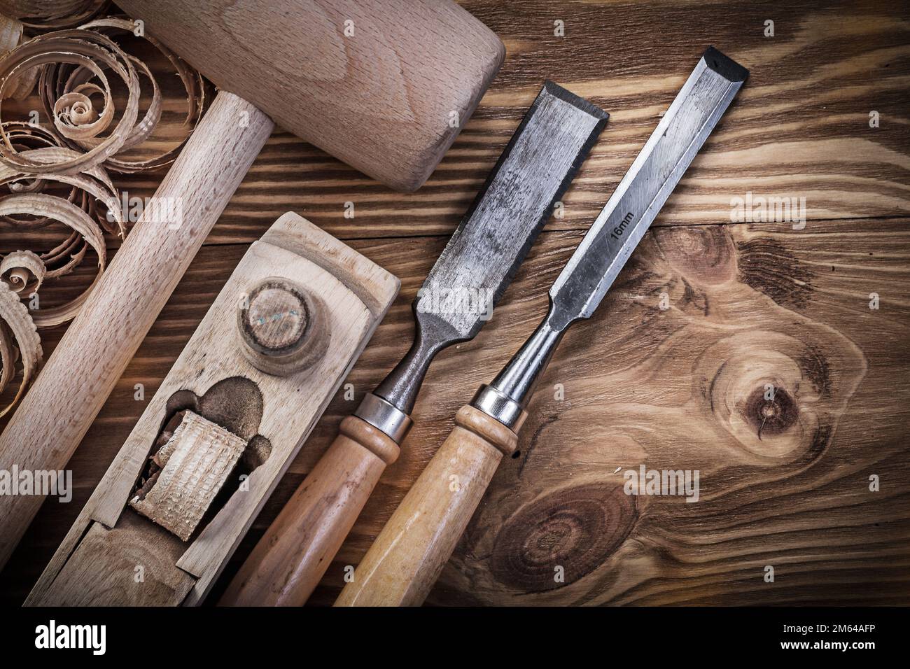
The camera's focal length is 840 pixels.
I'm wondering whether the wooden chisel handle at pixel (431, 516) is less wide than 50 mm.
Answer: yes
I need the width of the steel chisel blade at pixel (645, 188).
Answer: about 16 mm
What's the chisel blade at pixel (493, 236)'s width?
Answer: about 25 mm
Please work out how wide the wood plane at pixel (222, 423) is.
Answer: about 48 mm
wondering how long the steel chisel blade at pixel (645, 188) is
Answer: about 112 mm
